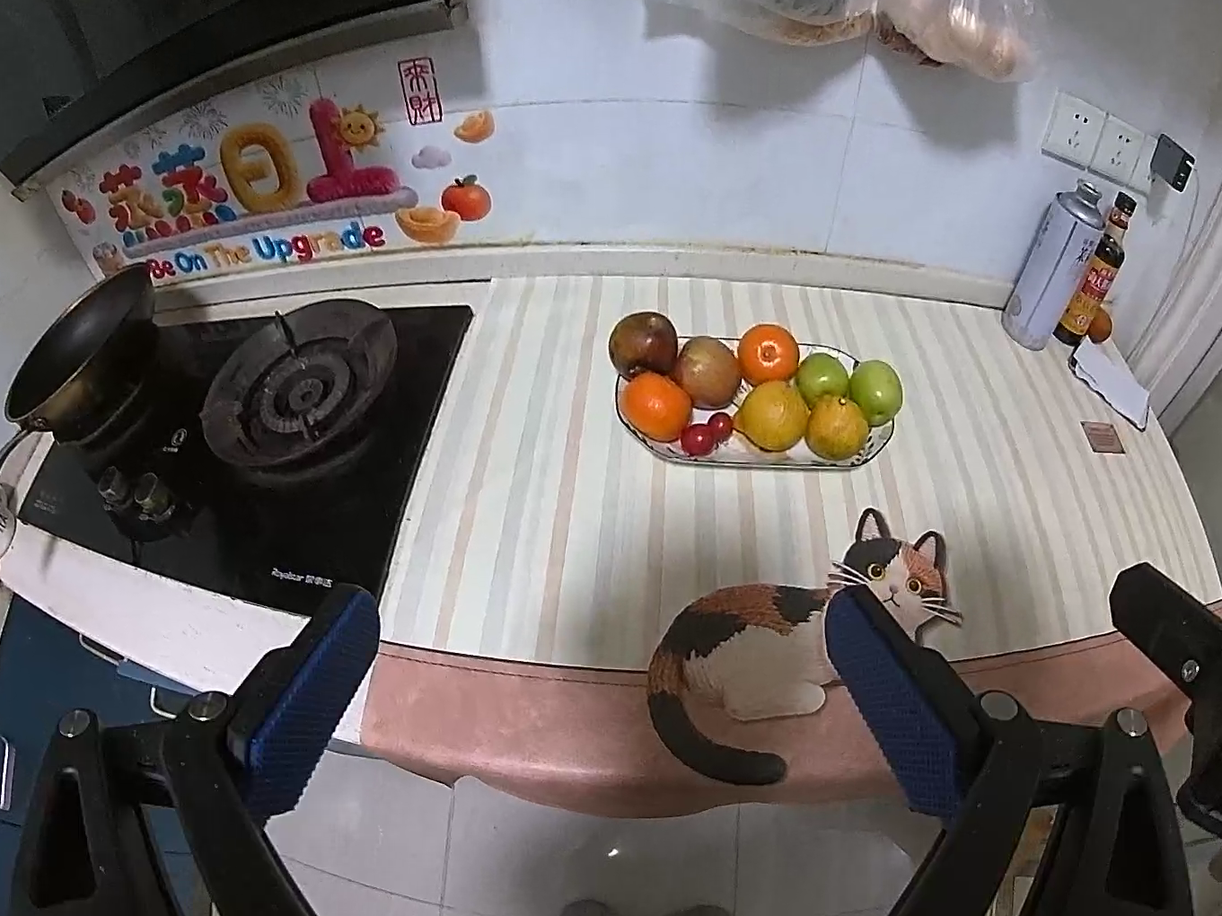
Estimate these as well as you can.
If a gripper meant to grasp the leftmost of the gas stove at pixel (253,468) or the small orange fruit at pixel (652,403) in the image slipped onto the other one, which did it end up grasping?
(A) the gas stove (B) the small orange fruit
B
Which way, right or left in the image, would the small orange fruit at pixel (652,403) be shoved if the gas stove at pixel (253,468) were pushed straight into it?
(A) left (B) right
B
